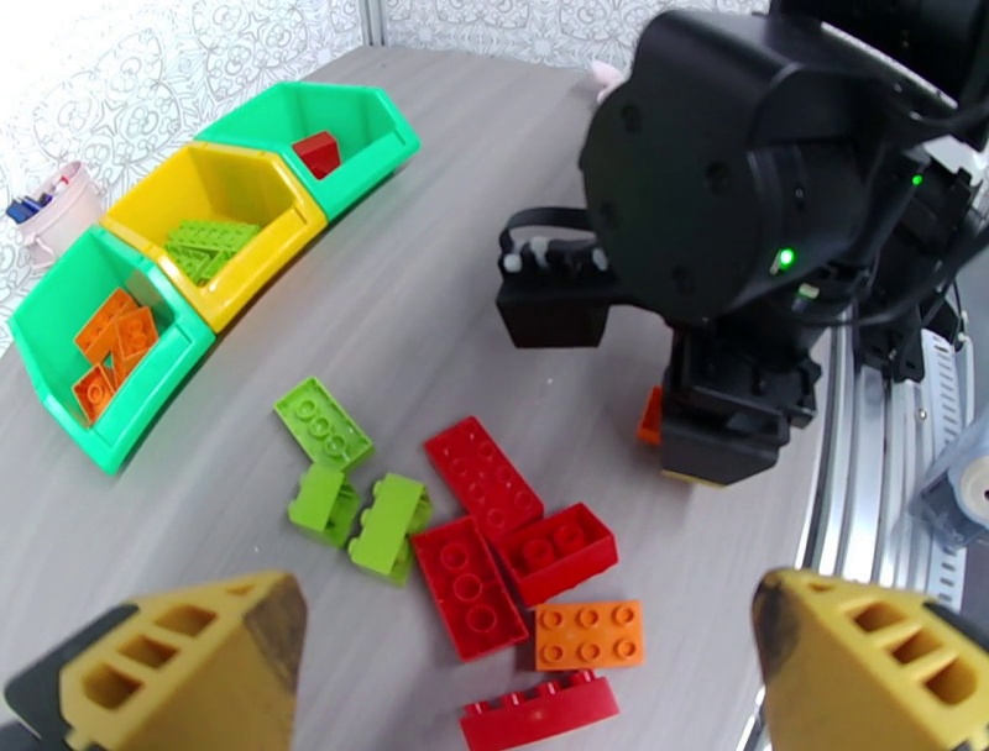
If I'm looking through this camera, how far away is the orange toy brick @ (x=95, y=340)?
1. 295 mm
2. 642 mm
1. 295 mm
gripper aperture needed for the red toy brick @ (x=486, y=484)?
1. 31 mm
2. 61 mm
1. 31 mm
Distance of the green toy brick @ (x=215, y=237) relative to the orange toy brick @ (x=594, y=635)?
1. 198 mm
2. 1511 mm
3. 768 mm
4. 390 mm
4. 390 mm
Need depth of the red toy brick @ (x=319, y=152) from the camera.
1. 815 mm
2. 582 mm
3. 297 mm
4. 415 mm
4. 415 mm
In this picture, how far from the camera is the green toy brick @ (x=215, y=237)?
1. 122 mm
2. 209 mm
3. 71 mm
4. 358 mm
4. 358 mm
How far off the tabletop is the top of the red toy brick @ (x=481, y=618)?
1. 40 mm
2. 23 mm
2. 23 mm
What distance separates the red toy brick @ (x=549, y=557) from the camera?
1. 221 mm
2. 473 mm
1. 221 mm
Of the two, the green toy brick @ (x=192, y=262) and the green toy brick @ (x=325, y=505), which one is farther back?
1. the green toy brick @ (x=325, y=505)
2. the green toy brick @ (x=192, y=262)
2. the green toy brick @ (x=192, y=262)
